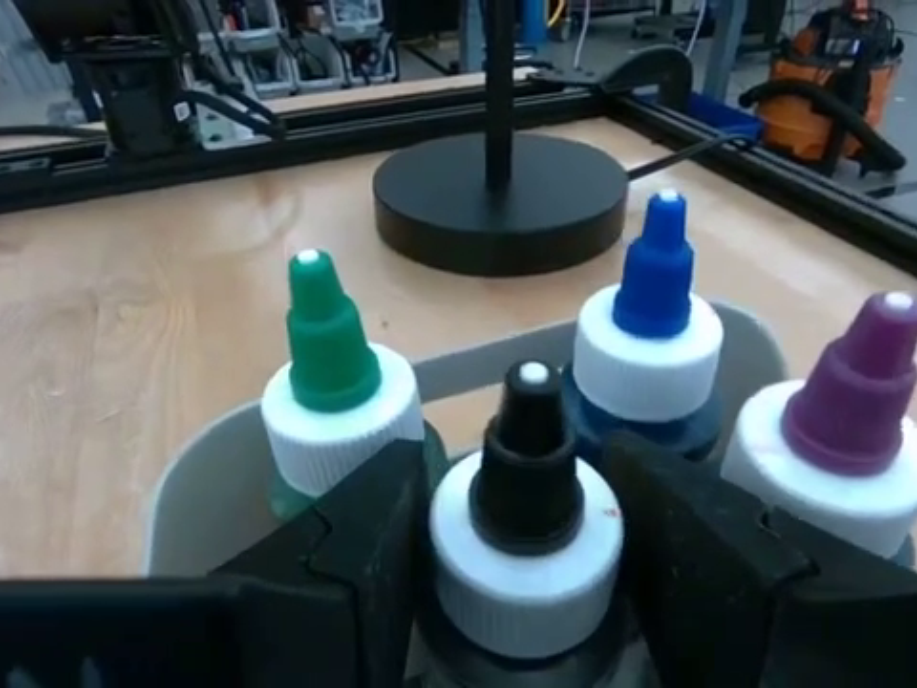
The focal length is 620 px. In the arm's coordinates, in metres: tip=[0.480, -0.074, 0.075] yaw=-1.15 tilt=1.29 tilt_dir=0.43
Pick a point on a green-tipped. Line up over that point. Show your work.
Green-tipped: pixel (331, 364)
Going straight down, the gripper lands: below the picture
Error right in the picture: about -0.029 m
Error up in the picture: about -0.003 m
Picture right, in the arm's axes = (cos(yaw), sin(yaw)) = (cos(-1.15), sin(-1.15)) = (0.408, -0.913)
Picture up, in the arm's axes = (-sin(yaw), cos(yaw)) = (0.913, 0.408)
Move = error right * picture right + error up * picture up = -0.029 * (0.408, -0.913) + (-0.003) * (0.913, 0.408) = (-0.015, 0.025) m
Goal = tip + move = (0.480, -0.074) + (-0.015, 0.025) = (0.465, -0.049) m
Distance to move = sqrt((-0.015)^2 + 0.025^2) = 0.029 m
Lined up already (within 0.02 m)? 0.029 >= 0.02, so no
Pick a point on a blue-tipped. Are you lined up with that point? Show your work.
Blue-tipped: pixel (656, 325)
Going straight down, the gripper lands: below the picture
Error right in the picture: about 0.026 m
Error up in the picture: about 0.017 m
Picture right, in the arm's axes = (cos(yaw), sin(yaw)) = (cos(-1.15), sin(-1.15)) = (0.408, -0.913)
Picture up, in the arm's axes = (-sin(yaw), cos(yaw)) = (0.913, 0.408)
Move = error right * picture right + error up * picture up = 0.026 * (0.408, -0.913) + 0.017 * (0.913, 0.408) = (0.026, -0.017) m
Goal = tip + move = (0.480, -0.074) + (0.026, -0.017) = (0.506, -0.091) m
Distance to move = sqrt(0.026^2 + (-0.017)^2) = 0.031 m
Lined up (within 0.02 m)? 0.031 >= 0.02, so no
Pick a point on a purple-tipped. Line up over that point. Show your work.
Purple-tipped: pixel (856, 409)
Going straight down, the gripper lands: below the picture
Error right in the picture: about 0.046 m
Error up in the picture: about -0.012 m (as if seen from straight overhead; perspective puts the point's pixel above the landing spot)
Picture right, in the arm's axes = (cos(yaw), sin(yaw)) = (cos(-1.15), sin(-1.15)) = (0.408, -0.913)
Picture up, in the arm's axes = (-sin(yaw), cos(yaw)) = (0.913, 0.408)
Move = error right * picture right + error up * picture up = 0.046 * (0.408, -0.913) + (-0.012) * (0.913, 0.408) = (0.008, -0.047) m
Goal = tip + move = (0.480, -0.074) + (0.008, -0.047) = (0.488, -0.121) m
Distance to move = sqrt(0.008^2 + (-0.047)^2) = 0.048 m
Lined up already (within 0.02 m)? 0.048 >= 0.02, so no
